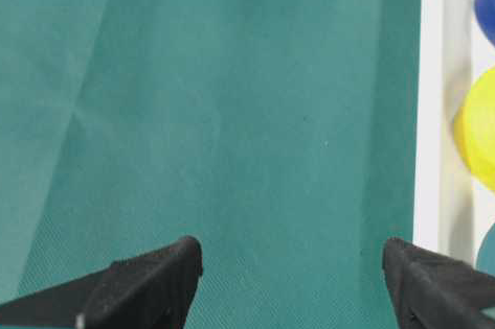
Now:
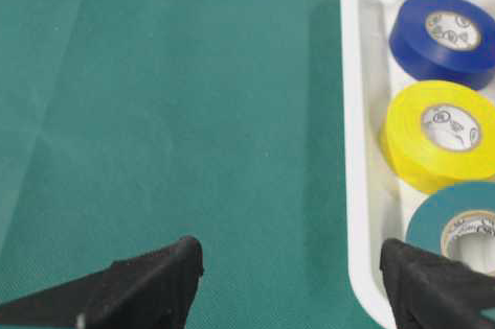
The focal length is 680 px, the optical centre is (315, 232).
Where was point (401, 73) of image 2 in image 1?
[486, 45]
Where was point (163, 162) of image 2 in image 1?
[209, 148]
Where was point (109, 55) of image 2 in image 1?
[154, 15]
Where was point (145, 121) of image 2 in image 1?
[192, 97]
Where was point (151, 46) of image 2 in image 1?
[202, 4]
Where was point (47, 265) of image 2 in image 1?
[78, 268]
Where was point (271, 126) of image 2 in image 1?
[332, 107]
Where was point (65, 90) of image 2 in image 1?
[104, 57]
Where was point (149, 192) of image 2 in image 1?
[192, 184]
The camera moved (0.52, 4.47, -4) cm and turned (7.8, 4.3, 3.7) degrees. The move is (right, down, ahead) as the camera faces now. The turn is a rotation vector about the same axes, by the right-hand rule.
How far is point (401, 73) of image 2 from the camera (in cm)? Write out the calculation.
Match in image 1: (486, 45)
Lens distortion: small
Corrected for the turn = (486, 45) rotated by (-7.8, -4.3, -3.7) degrees = (420, 135)
Disparity in y = 135 - 73 = 62 px
Pixels from centre = 135 - 232 = -97 px
Depth = (focal length * move down - pixels from centre * move ahead) / disparity = (680 * 4.47 - (-97) * (-4)) / 62 = (3039.6 - 388) / 62 = 2651.6 / 62 = 42.8 cm
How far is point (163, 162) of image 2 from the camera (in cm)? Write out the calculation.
Match in image 1: (209, 148)
Lens distortion: small
Corrected for the turn = (209, 148) rotated by (-7.8, -4.3, -3.7) degrees = (155, 249)
Disparity in y = 249 - 162 = 87 px
Pixels from centre = 249 - 232 = 17 px
Depth = (focal length * move down - pixels from centre * move ahead) / disparity = (680 * 4.47 - 17 * (-4)) / 87 = (3039.6 - (-68)) / 87 = 3107.6 / 87 = 35.7 cm
